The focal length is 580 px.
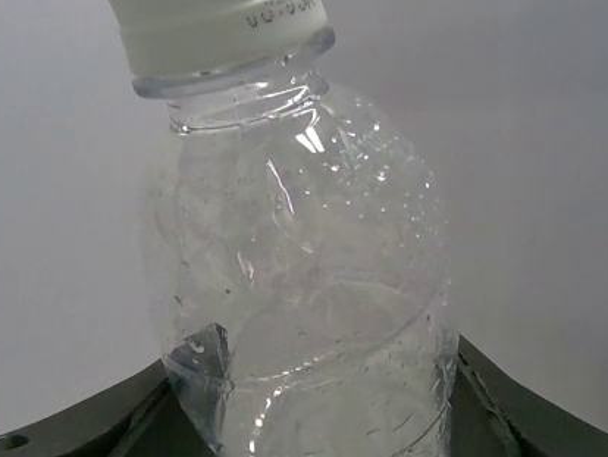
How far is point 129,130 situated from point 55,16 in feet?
0.388

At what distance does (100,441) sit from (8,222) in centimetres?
54.8

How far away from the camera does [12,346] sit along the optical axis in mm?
576

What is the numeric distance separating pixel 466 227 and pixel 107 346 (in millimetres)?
419

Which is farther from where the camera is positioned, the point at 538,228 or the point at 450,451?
the point at 538,228

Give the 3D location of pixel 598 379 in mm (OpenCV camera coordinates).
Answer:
(175, 90, 321)

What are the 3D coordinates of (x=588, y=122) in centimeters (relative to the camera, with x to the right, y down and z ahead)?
(16.2, -6.0, 31.8)

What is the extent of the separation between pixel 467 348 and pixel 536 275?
0.830 ft

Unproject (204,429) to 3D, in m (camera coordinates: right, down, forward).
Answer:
(-0.019, 0.039, 0.111)

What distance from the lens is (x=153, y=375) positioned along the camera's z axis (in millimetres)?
110

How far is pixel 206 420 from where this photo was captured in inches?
4.31

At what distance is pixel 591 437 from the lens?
2.96 inches

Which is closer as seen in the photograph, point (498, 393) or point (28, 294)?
point (498, 393)

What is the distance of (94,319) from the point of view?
0.617 m

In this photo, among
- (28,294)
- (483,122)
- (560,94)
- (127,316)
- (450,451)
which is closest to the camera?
(450,451)

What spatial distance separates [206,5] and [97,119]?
55.4cm

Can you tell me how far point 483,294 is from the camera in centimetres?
38.4

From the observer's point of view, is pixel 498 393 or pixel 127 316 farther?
pixel 127 316

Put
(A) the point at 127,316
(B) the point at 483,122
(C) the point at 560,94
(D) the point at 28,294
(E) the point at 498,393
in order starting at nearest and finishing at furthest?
(E) the point at 498,393 < (C) the point at 560,94 < (B) the point at 483,122 < (D) the point at 28,294 < (A) the point at 127,316

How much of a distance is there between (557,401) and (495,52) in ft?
0.740

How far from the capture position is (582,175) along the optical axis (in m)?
0.323

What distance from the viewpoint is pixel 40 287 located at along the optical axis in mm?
585

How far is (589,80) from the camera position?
1.037 feet
